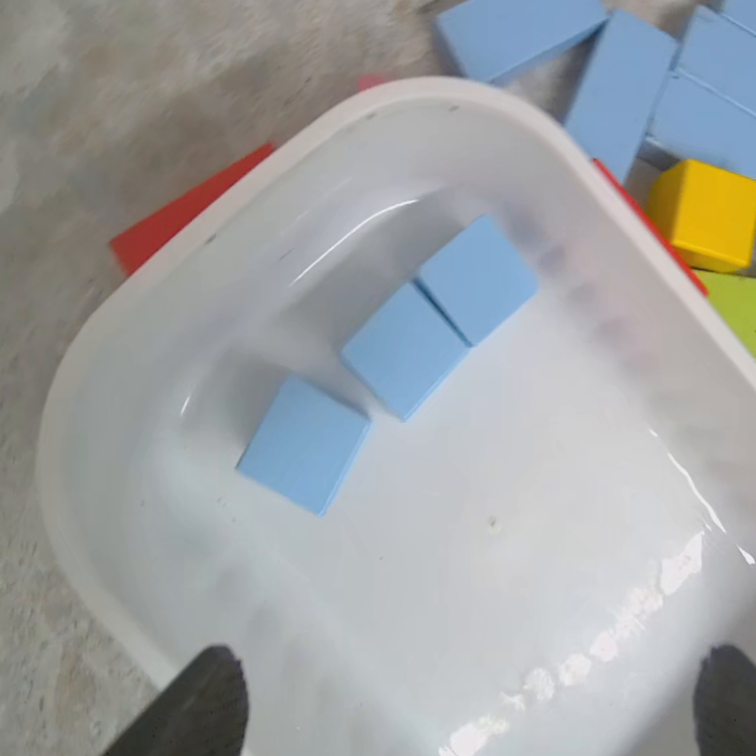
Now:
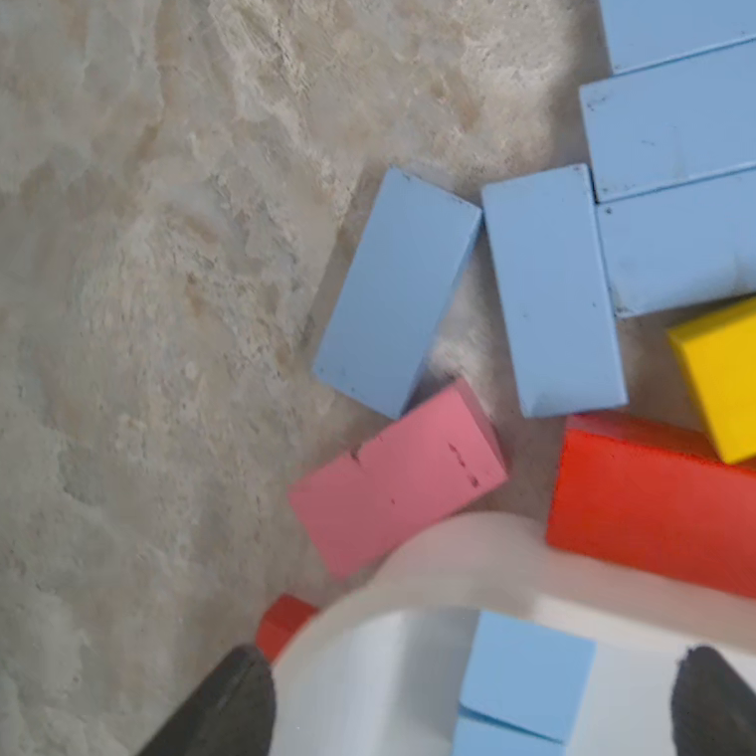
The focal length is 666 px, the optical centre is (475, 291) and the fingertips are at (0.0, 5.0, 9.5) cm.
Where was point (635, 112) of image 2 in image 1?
[720, 40]
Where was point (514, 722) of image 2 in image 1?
[444, 308]
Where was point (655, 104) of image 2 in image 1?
[732, 45]
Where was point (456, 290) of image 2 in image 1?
[547, 59]
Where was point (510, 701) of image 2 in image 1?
[452, 291]
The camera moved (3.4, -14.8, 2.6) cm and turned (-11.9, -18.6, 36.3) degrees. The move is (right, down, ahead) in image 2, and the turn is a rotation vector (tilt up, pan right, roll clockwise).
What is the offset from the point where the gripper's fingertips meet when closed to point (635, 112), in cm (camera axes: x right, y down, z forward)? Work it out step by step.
In image 1: (720, 40)
Lens distortion: small
Corrected for the turn = (720, 40) rotated by (11.9, 18.6, -36.3) degrees = (721, -394)
Parallax in y = -394 - 112 = -506 px
Pixels from centre = -394 - 291 = -685 px
Depth = (focal length · move down - pixels from centre · move ahead) / parallax = (666 · (-14.8) - (-685) · 2.6) / (-506) = (-9856.8 - (-1781)) / (-506) = -8075.8 / (-506) = 16.0 cm
Right of the camera ≈ 3.8 cm
Down from the camera ≈ -4.0 cm
Offset = (right, down, depth) - fingertips = (3.8, -4.0, 16.0) - (0.0, 5.0, 9.5) = (3.8, -9.0, 6.5) cm
Is that point where the fingertips would close? no
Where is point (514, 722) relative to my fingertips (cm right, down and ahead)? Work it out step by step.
In image 1: (444, 308)
Lens distortion: small
Corrected for the turn = (444, 308) rotated by (11.9, 18.6, -36.3) degrees = (625, 121)
Parallax in y = 121 - 722 = -601 px
Pixels from centre = 121 - 291 = -170 px
Depth = (focal length · move down - pixels from centre · move ahead) / parallax = (666 · (-14.8) - (-170) · 2.6) / (-601) = (-9856.8 - (-442)) / (-601) = -9414.8 / (-601) = 15.7 cm
Right of the camera ≈ 1.0 cm
Down from the camera ≈ 9.5 cm
Offset = (right, down, depth) - fingertips = (1.0, 9.5, 15.7) - (0.0, 5.0, 9.5) = (1.0, 4.5, 6.2) cm
Is that point where the fingertips would close? no
